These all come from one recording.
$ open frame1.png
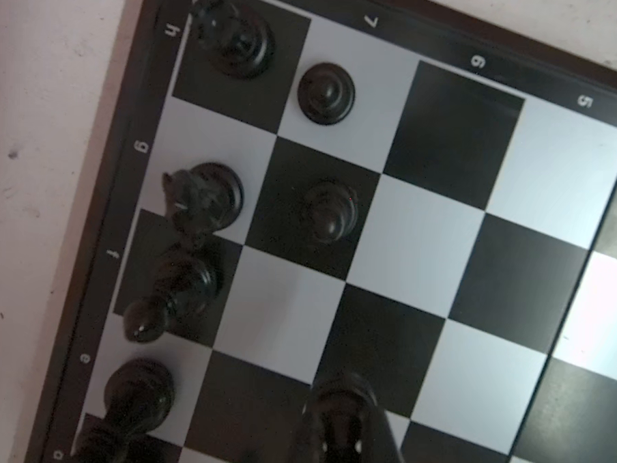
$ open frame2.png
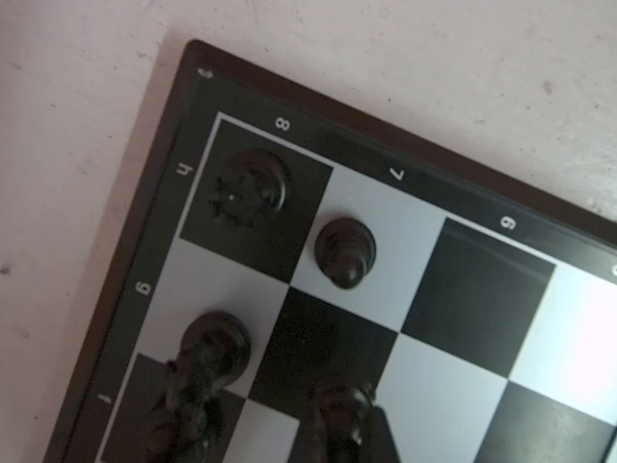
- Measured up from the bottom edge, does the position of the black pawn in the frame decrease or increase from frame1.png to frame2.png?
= decrease
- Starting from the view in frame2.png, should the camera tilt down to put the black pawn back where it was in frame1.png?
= yes
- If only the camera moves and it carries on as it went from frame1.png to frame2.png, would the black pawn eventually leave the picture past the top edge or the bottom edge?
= the bottom edge
